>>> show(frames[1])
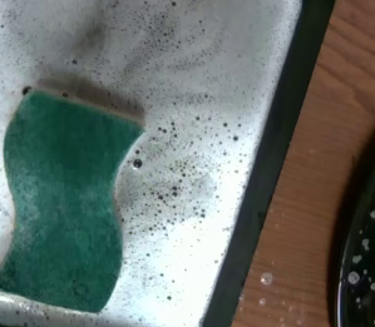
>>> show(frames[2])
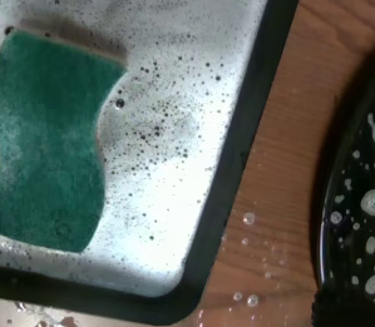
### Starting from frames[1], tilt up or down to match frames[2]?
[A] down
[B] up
[A] down

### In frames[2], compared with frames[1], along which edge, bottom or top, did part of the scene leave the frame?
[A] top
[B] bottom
[A] top

